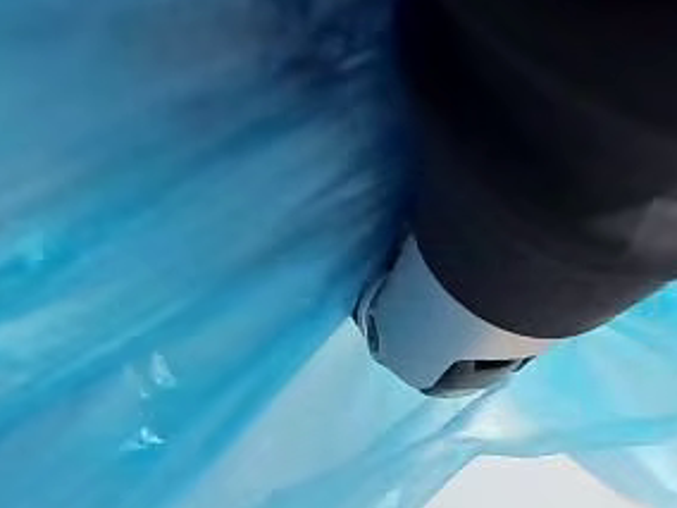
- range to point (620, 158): 3in
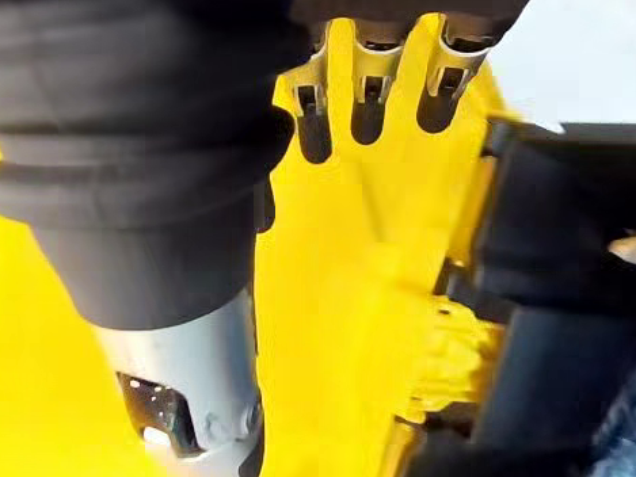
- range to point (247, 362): 3in
